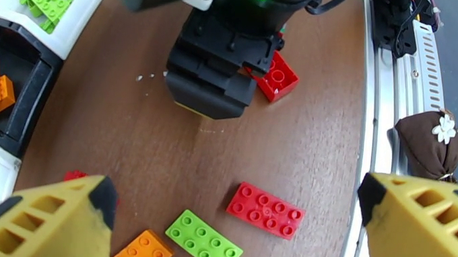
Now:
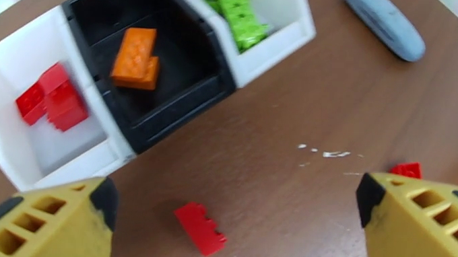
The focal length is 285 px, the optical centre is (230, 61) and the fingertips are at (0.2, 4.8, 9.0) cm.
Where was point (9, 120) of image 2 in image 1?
out of view
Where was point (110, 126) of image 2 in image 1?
out of view
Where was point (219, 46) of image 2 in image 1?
[30, 34]
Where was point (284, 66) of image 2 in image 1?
[101, 19]
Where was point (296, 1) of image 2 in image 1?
out of view
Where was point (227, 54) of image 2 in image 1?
[39, 38]
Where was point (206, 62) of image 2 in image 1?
[31, 53]
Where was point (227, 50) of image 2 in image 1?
[37, 35]
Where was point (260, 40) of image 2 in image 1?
[65, 11]
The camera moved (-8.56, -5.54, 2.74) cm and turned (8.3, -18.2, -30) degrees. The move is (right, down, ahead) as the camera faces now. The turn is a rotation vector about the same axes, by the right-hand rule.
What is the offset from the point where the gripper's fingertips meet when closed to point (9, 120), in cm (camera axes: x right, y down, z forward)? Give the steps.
In image 1: out of view, so can't triangulate
Depth: about 21.6 cm
Right of the camera: about -23.1 cm
Down from the camera: about 6.2 cm
From the fingertips = (right, down, depth) - fingertips = (-23.1, 6.2, 21.6) - (0.2, 4.8, 9.0) = (-23.3, 1.4, 12.6) cm
Between the fingers? no
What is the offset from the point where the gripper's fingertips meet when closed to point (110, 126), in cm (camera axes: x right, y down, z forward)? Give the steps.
In image 1: out of view, so can't triangulate
Depth: about 21.8 cm
Right of the camera: about -10.1 cm
Down from the camera: about 5.4 cm
From the fingertips = (right, down, depth) - fingertips = (-10.1, 5.4, 21.8) - (0.2, 4.8, 9.0) = (-10.3, 0.6, 12.8) cm
Between the fingers? no
